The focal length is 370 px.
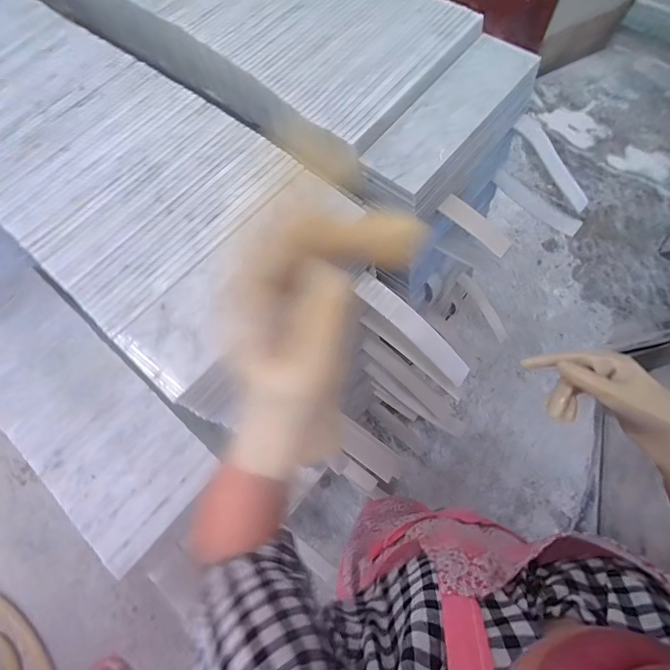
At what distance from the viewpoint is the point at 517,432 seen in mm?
1268

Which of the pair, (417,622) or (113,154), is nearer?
(417,622)

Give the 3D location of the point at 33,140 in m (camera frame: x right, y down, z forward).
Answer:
(-0.417, -0.269, 0.506)

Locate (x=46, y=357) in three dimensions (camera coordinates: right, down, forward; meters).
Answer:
(-0.762, 0.059, 0.966)

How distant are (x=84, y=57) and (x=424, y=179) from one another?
0.56 metres

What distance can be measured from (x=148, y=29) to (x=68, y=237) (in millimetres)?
499

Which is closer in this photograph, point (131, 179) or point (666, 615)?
point (666, 615)

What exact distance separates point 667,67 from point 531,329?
1.38 metres

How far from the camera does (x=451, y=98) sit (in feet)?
1.74

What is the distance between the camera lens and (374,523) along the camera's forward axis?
0.62m

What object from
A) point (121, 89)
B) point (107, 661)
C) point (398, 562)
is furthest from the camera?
point (107, 661)

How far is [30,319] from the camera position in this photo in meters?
1.02

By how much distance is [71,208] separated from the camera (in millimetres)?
462

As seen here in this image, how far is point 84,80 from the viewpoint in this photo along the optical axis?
0.55 meters

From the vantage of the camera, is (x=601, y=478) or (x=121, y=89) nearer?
(x=121, y=89)

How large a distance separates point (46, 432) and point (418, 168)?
40.02 inches

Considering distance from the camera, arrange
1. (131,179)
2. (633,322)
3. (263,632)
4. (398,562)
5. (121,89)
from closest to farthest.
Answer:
(263,632) → (398,562) → (131,179) → (121,89) → (633,322)

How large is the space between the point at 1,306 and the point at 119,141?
847 mm

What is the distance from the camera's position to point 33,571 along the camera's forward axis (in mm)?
1180

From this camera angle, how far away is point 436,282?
0.80 m

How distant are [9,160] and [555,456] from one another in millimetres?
1541

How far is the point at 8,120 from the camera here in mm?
528

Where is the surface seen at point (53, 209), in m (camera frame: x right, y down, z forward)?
(-0.354, -0.157, 0.460)
